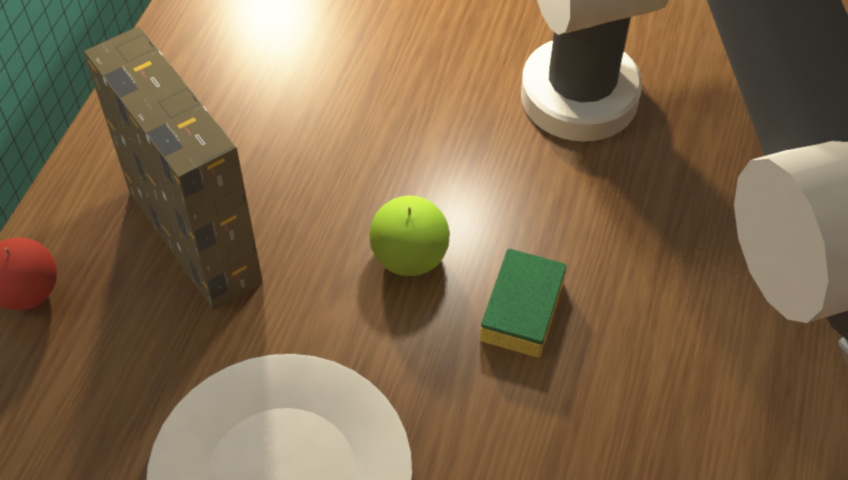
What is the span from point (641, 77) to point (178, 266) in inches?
21.33

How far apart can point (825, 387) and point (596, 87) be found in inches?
14.68

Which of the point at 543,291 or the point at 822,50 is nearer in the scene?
the point at 822,50

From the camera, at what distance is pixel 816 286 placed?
0.634m

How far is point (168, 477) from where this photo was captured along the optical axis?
3.290 ft

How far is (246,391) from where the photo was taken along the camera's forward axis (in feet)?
3.456

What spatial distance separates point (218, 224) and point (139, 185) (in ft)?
0.460

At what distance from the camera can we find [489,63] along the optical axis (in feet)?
4.274

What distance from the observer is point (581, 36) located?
1.150 metres

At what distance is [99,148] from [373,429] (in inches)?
17.40

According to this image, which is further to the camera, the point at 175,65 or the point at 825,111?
the point at 175,65

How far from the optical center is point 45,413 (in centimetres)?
105.2

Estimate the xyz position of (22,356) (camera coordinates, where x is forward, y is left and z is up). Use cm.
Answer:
(108.5, 37.2, -10.8)

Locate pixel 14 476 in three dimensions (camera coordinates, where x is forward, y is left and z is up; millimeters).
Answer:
(1017, 355, -205)

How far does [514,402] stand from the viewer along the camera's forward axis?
1.061 m

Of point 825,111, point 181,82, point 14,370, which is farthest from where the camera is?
point 14,370

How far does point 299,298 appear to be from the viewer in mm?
1124
